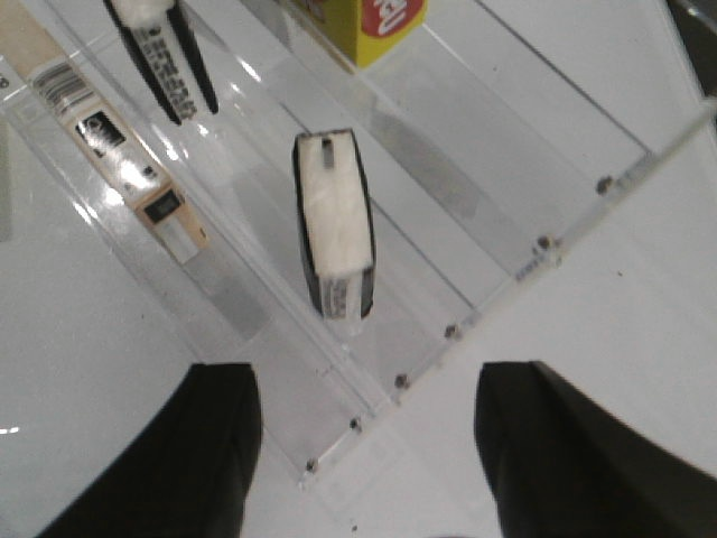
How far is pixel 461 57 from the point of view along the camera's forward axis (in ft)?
1.321

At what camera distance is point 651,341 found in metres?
0.341

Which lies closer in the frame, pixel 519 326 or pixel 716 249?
pixel 519 326

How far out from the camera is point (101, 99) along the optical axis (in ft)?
0.902

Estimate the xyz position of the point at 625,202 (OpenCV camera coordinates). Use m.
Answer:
(0.181, -0.036, 0.372)

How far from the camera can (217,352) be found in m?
0.326

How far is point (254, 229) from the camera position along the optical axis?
0.350 meters

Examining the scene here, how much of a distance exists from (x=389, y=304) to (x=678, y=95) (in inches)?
10.40

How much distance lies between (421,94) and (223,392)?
328 mm

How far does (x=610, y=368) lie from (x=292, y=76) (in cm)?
28.0

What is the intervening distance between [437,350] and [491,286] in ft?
0.179

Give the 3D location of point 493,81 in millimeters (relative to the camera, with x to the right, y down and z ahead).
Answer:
(99, -125, 398)

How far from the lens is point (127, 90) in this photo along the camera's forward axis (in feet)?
1.216

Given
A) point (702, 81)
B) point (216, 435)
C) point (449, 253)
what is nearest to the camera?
point (216, 435)

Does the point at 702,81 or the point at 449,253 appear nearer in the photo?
the point at 449,253

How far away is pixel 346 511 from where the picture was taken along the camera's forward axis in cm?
30.2

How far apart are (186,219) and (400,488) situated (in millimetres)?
188

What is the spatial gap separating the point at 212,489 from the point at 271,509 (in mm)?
246

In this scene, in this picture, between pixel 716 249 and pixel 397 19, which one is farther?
pixel 716 249

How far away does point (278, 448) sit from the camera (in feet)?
1.018

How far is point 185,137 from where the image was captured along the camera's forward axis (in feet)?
1.200

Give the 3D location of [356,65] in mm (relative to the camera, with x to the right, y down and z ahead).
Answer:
(1, -74, 214)

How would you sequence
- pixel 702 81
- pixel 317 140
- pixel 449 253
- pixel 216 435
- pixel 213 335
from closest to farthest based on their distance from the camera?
1. pixel 216 435
2. pixel 317 140
3. pixel 213 335
4. pixel 449 253
5. pixel 702 81
